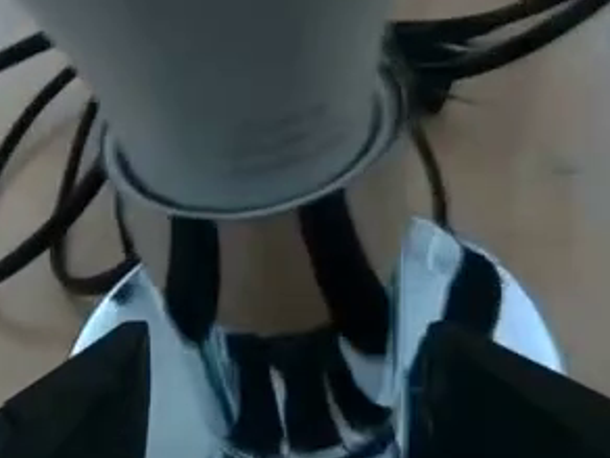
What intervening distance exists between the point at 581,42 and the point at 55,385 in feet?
0.71

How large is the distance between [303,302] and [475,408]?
26 mm

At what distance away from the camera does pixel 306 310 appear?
3.60 inches

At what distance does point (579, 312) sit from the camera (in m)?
0.16

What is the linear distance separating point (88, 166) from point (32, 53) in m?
0.09

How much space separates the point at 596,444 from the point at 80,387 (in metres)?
0.06

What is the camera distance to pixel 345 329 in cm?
9.7

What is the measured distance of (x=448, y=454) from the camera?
0.10m

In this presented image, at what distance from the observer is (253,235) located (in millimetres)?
80

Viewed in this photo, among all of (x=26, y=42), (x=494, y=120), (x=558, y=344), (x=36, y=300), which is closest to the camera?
(x=558, y=344)

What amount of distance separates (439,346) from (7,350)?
11.6 centimetres

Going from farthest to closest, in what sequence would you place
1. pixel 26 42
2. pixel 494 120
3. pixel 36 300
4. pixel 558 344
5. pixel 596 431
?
pixel 26 42, pixel 494 120, pixel 36 300, pixel 558 344, pixel 596 431

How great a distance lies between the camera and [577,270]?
0.17 m

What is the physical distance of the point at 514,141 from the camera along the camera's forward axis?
20.7 cm

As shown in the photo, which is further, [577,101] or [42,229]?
[577,101]

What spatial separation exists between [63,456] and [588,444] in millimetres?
51

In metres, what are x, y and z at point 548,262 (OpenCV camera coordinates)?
(0.059, 0.008, 0.174)

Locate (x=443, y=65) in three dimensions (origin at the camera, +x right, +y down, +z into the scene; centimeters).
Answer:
(4.5, -5.4, 23.0)

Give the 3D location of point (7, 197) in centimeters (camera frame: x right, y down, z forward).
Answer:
(-9.7, -1.0, 21.1)

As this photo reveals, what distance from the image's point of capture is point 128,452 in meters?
0.09

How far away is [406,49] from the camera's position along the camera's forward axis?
0.791ft

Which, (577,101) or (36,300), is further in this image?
(577,101)

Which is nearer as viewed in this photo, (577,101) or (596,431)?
(596,431)
